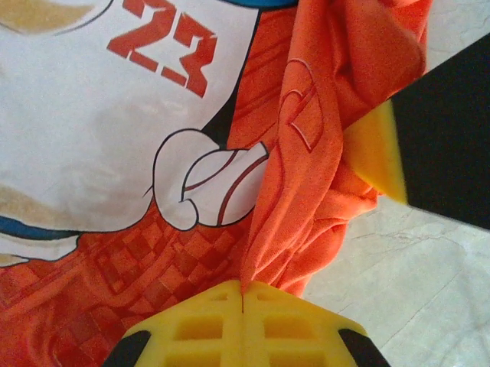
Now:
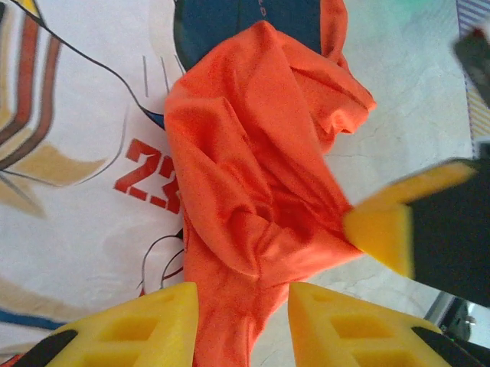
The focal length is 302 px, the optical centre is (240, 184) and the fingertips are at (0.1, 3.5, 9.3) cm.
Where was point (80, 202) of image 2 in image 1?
[57, 62]
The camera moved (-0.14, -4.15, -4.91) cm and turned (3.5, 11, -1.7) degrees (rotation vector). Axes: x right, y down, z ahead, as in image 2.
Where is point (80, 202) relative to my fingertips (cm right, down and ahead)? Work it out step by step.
Match in image 1: (57, 62)
Lens distortion: small
With the camera's turn undone = (57, 62) rotated by (-3.5, -11, 1.7) degrees = (-23, 60)
Shift in y = 60 - 202 = -142 px
Pixels from centre = 60 - 184 = -124 px
Depth = (focal length * move down - pixels from centre * move ahead) / shift = (302 * (-4.15) - (-124) * (-4.91)) / (-142) = (-1253.3 - 608.84) / (-142) = -1862.14 / (-142) = 13.1 cm
Right of the camera = (x - centre x) * depth / focal length = (80 - 240) * 13.1 / 302 = -6.9 cm
Down from the camera = (y - centre y) * depth / focal length = (202 - 184) * 13.1 / 302 = 0.8 cm
From the fingertips = (right, down, depth) - fingertips = (-6.9, 0.8, 13.1) - (0.1, 3.5, 9.3) = (-7.0, -2.7, 3.8) cm
Would closing now pinch that exact spot? no
